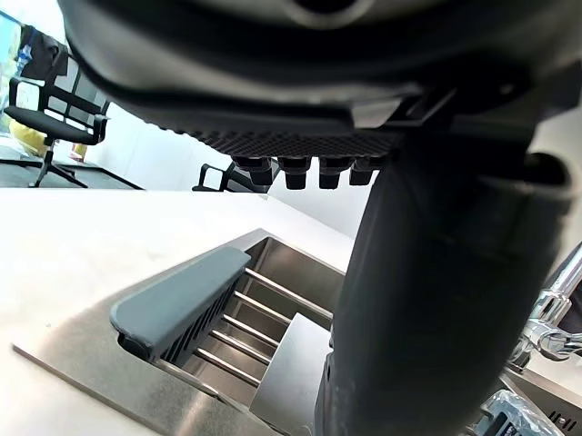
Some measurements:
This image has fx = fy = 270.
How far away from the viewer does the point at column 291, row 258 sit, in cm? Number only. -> 47.4
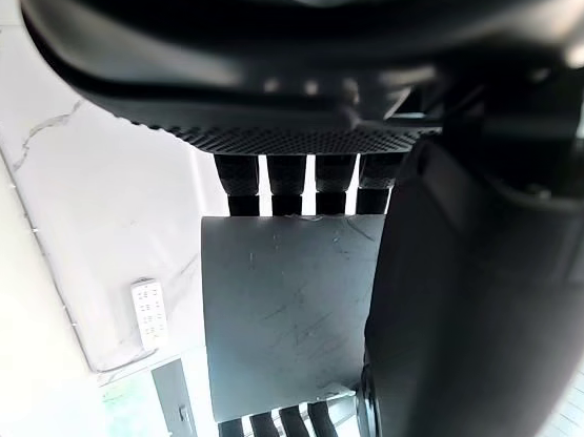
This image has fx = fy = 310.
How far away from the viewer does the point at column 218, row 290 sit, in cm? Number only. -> 9.8
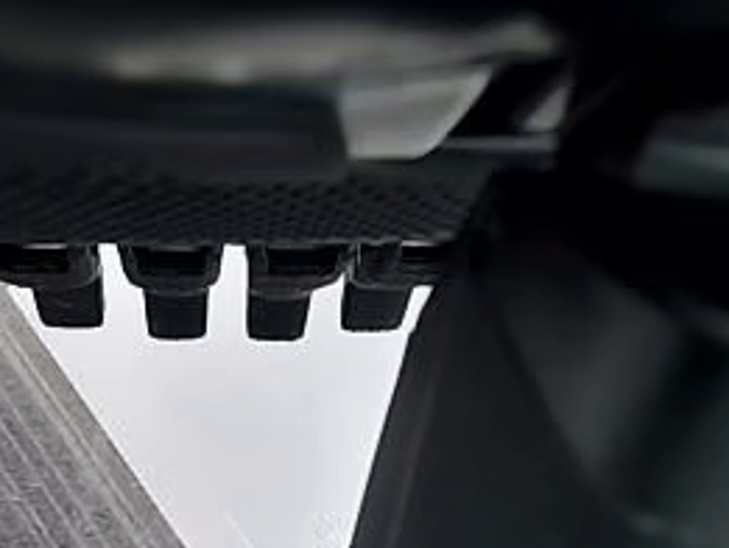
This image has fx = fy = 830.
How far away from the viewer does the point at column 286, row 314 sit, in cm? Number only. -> 13.0
